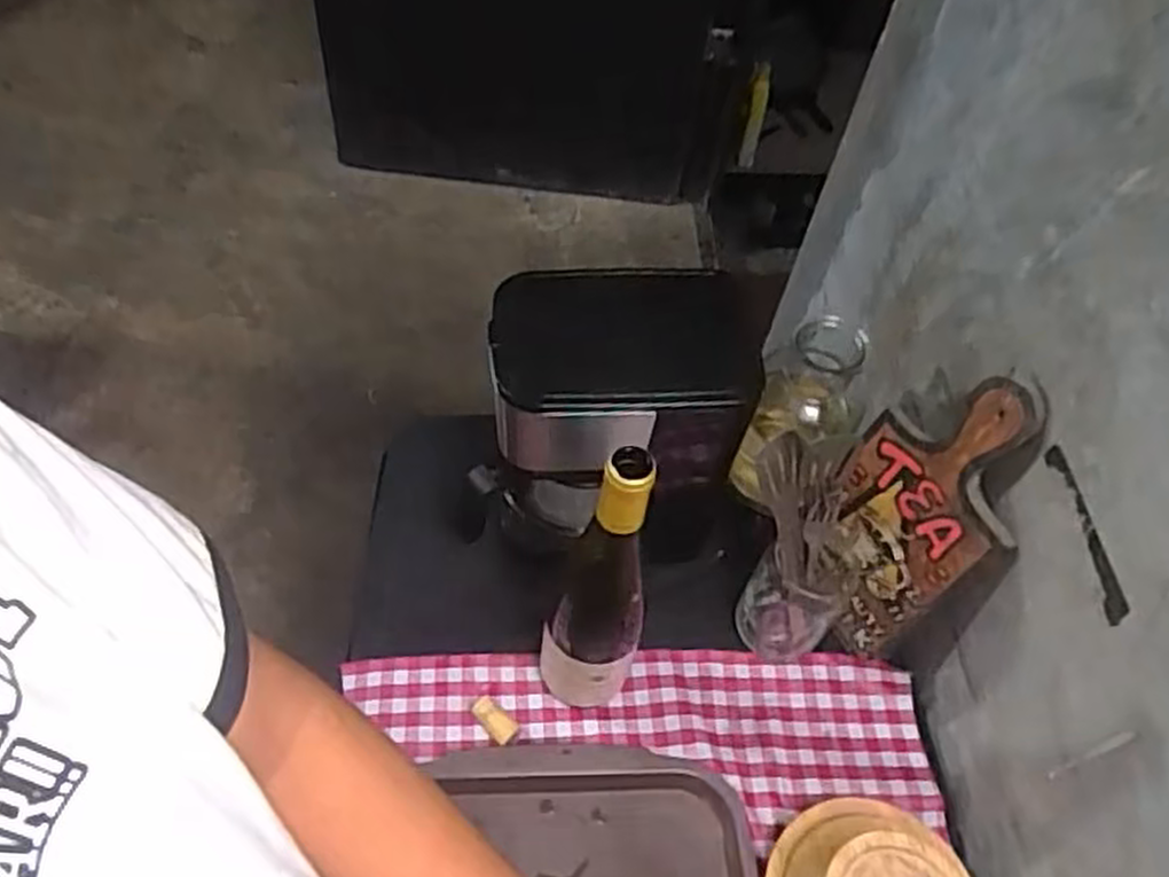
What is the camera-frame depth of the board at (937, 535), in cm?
72.8
